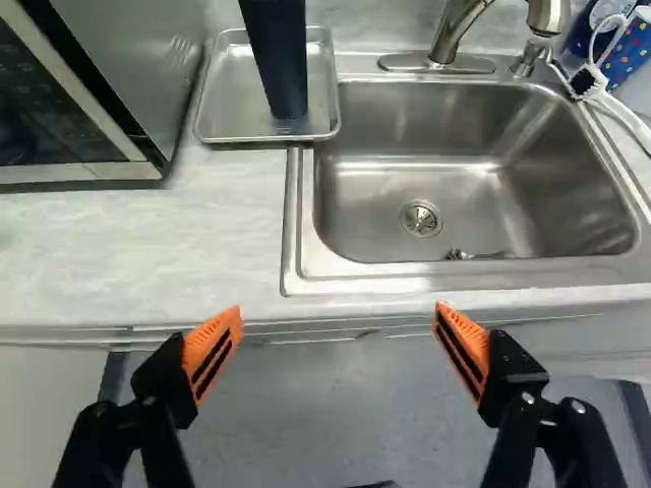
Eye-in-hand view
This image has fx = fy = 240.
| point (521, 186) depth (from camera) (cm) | 59.2 |
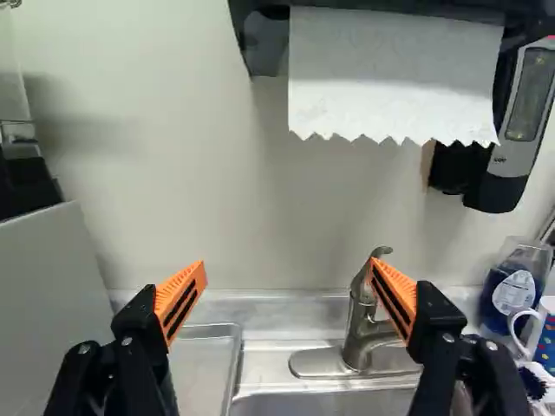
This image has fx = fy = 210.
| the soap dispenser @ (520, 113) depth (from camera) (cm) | 28.3 |
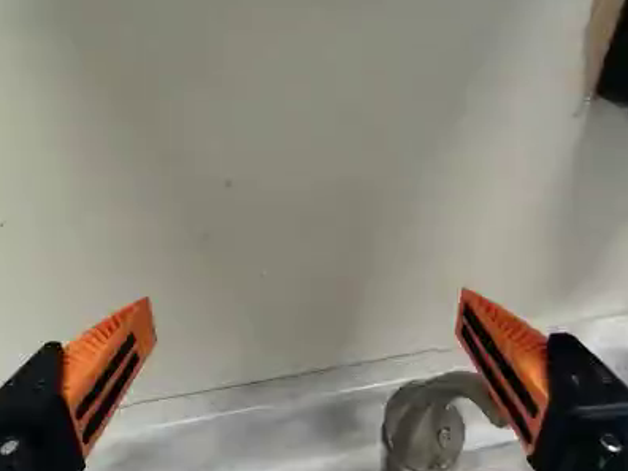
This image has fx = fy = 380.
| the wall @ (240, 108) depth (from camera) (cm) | 21.0 |
